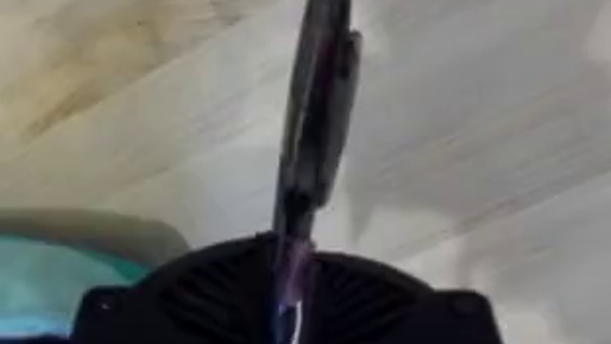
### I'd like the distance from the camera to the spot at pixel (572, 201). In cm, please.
33.4 cm.

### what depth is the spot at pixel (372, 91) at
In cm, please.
33.6 cm from the camera.

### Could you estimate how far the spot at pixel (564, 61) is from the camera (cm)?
The camera is 31.9 cm from the spot at pixel (564, 61).

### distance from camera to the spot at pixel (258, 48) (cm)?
Approximately 33.9 cm.

